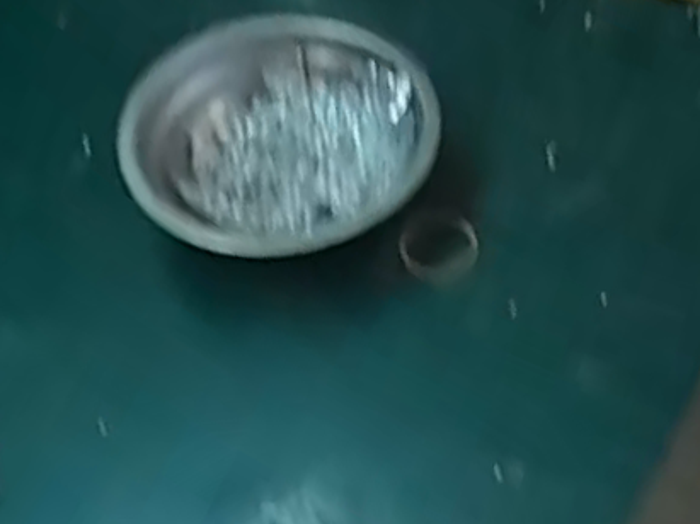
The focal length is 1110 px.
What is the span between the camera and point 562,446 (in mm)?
391

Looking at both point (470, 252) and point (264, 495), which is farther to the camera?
point (470, 252)

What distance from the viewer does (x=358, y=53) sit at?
484 millimetres

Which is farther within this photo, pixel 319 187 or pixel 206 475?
pixel 319 187

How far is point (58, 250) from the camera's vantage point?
485 mm

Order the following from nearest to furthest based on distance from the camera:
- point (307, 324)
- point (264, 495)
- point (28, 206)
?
point (264, 495) → point (307, 324) → point (28, 206)

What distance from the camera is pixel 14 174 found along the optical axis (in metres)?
0.520

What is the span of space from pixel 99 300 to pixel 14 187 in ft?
0.289

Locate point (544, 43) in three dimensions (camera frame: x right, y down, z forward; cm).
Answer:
(9.3, -10.5, 52.7)

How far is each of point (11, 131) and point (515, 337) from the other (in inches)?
10.35

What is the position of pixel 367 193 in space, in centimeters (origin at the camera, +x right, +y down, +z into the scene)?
(0.7, -2.9, 46.6)

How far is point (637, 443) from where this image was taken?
15.20 inches

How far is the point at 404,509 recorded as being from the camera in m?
0.379

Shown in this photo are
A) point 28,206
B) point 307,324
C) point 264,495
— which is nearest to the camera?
point 264,495

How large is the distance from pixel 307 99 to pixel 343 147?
1.20 inches

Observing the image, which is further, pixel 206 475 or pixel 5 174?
pixel 5 174

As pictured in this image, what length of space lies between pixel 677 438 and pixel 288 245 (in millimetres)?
159

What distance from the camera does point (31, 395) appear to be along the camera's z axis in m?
0.432

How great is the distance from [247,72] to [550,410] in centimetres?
20.5

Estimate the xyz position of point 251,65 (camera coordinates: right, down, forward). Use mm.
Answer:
(-43, -87, 497)

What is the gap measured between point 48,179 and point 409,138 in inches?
6.68

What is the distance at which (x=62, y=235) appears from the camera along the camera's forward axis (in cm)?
49.1

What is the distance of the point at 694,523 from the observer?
1.189ft
